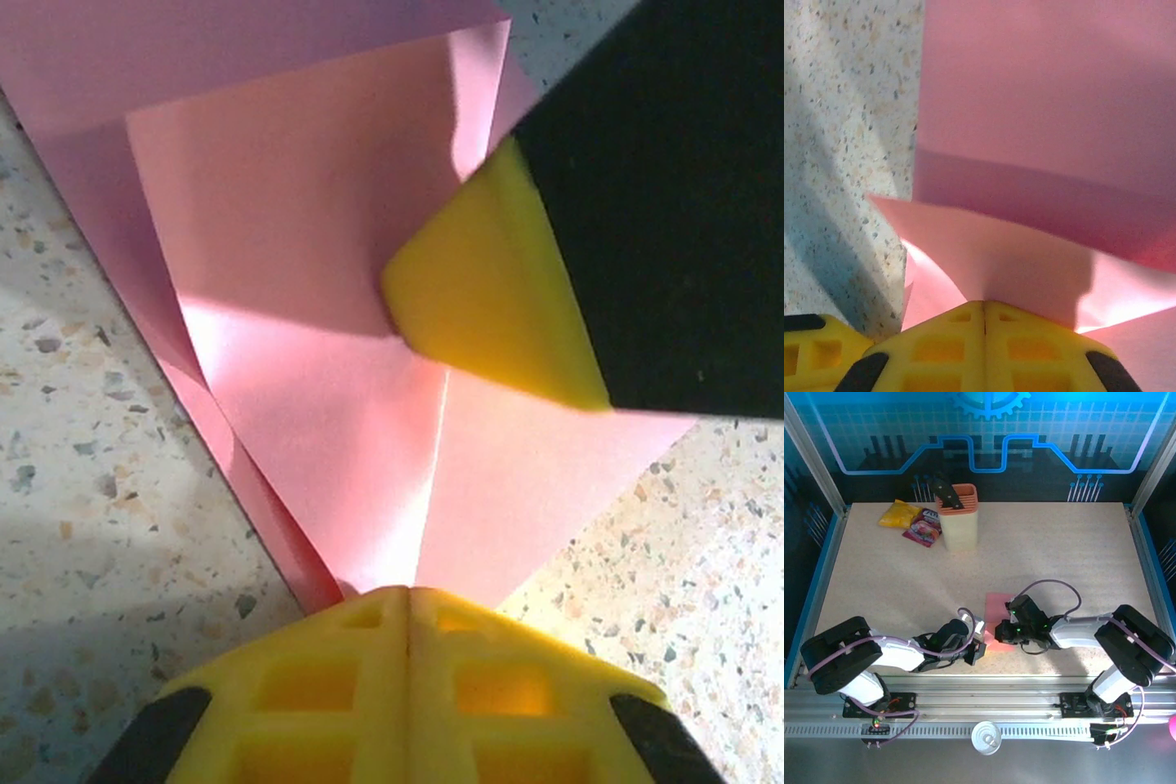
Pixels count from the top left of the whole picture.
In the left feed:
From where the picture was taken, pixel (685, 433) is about 134 millimetres away.
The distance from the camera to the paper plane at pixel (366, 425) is 102 millimetres.
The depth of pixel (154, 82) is 100 millimetres.
